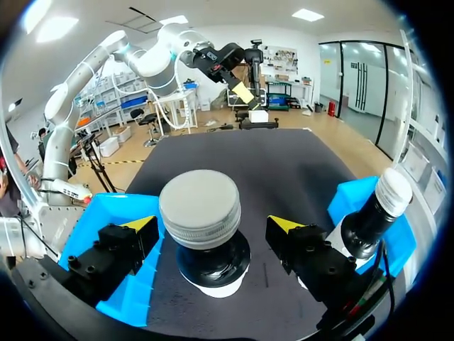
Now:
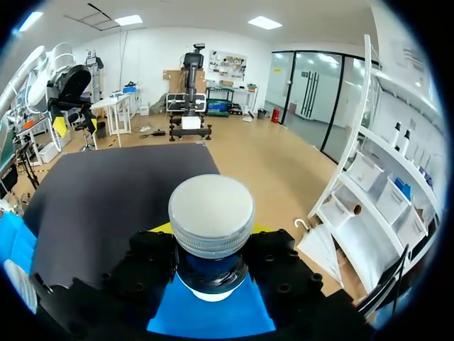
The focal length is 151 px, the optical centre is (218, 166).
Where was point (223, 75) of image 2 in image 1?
[277, 69]
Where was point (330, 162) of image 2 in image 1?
[383, 155]
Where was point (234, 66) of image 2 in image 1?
[286, 60]
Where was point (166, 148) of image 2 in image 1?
[284, 132]
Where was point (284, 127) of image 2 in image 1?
[340, 120]
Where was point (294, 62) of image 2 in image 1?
[341, 53]
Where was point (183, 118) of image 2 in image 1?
[250, 112]
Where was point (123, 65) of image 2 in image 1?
[176, 63]
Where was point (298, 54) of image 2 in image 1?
[343, 44]
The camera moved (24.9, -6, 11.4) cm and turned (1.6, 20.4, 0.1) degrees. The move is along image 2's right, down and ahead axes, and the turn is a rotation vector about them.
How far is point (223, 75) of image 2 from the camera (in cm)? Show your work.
In image 1: (277, 69)
Lens distortion: too large to triangulate
Depth ≈ 364.7 cm
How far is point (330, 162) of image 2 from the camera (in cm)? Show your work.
In image 1: (383, 155)
Lens distortion: too large to triangulate
Depth ≈ 238.0 cm
